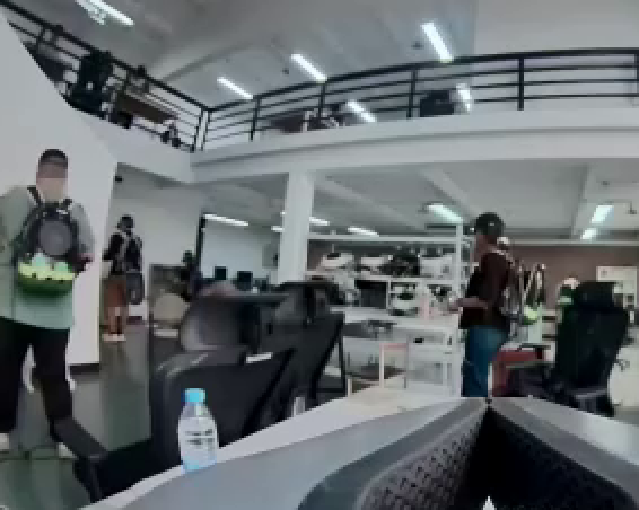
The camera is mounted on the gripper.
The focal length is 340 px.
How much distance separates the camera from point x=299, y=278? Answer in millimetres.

4108 mm

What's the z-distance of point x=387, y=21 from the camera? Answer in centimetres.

465.7 cm

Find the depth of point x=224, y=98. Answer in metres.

6.769 m

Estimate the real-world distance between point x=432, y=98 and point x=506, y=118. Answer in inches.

45.2 in

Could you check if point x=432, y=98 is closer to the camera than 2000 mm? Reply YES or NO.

NO

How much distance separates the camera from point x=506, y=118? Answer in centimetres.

273.2 cm

